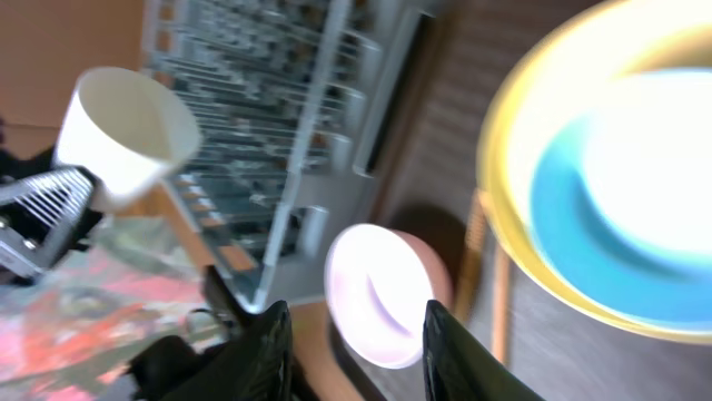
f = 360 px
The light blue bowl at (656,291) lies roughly 19.3 centimeters from the fingertips.
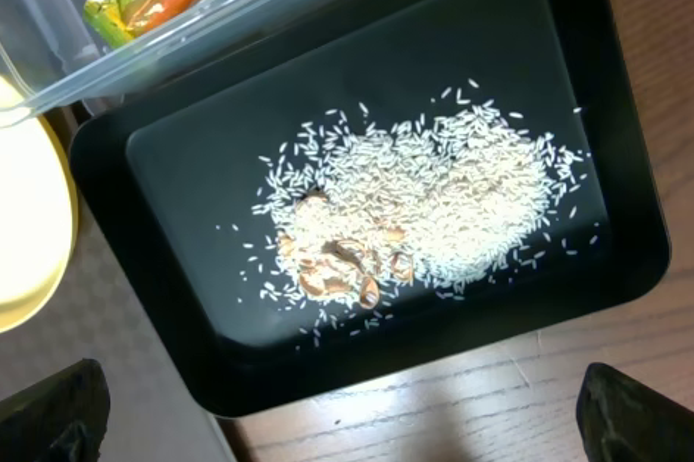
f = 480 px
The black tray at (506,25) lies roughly 22.1 centimeters from the fingertips.
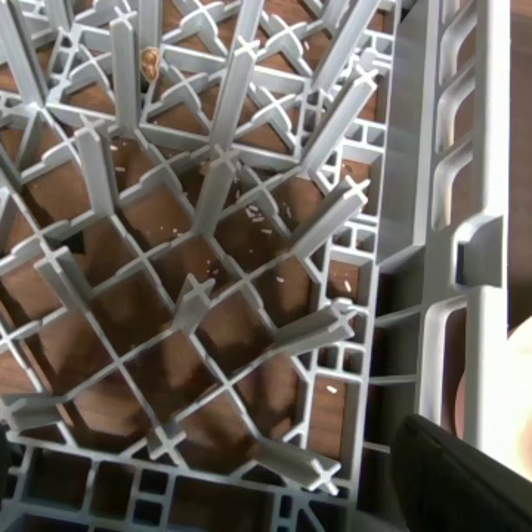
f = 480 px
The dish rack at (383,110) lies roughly 26.3 centimeters from the fingertips.
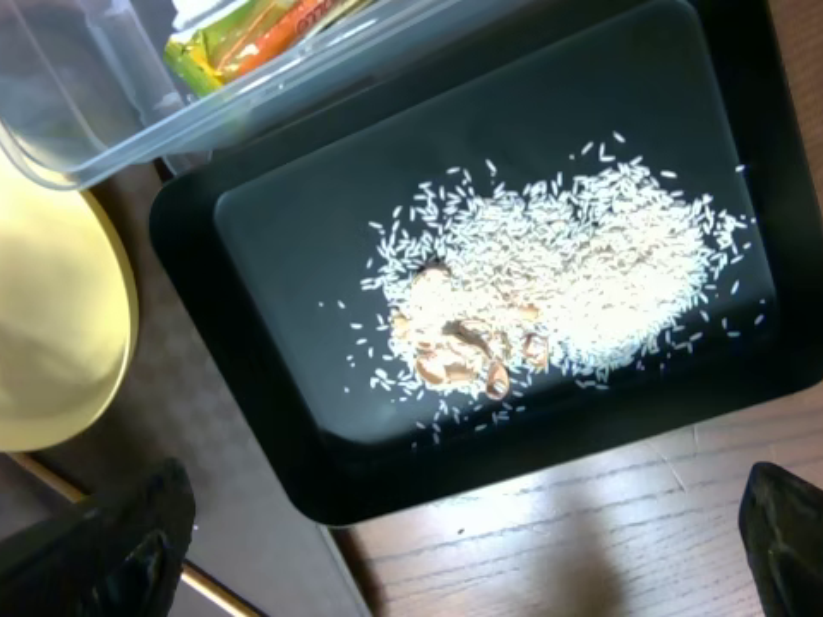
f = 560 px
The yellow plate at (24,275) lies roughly 32.0 centimeters from the fingertips.
